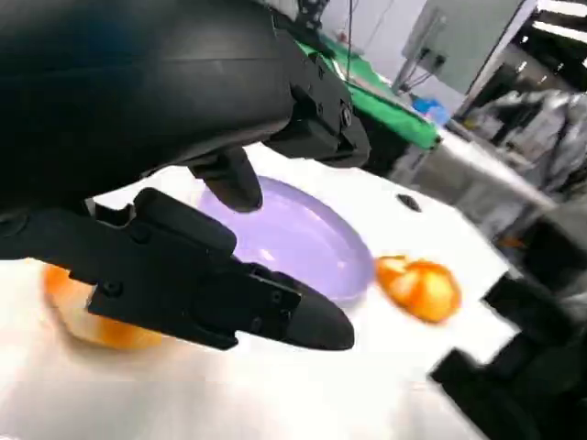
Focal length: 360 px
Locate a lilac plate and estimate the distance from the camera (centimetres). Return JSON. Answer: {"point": [294, 239], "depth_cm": 41.3}
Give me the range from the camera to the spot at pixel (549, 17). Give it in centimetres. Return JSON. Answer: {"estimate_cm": 414.1}
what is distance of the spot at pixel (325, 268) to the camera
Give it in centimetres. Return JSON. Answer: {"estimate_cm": 39.7}
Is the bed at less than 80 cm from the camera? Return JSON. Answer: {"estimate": null}
